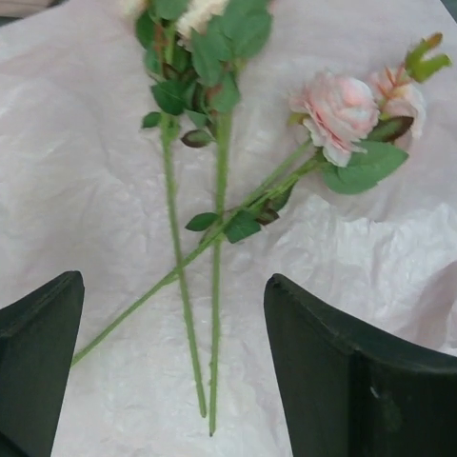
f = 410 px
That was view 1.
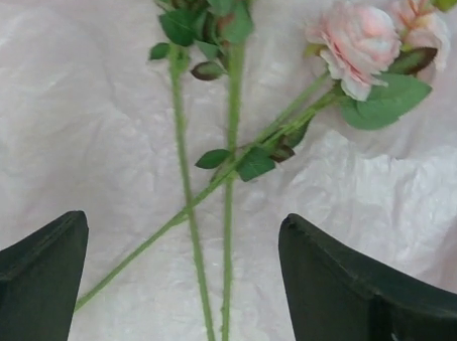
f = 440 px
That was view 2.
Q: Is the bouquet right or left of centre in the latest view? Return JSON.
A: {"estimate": "right"}
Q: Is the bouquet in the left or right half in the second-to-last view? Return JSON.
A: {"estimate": "right"}
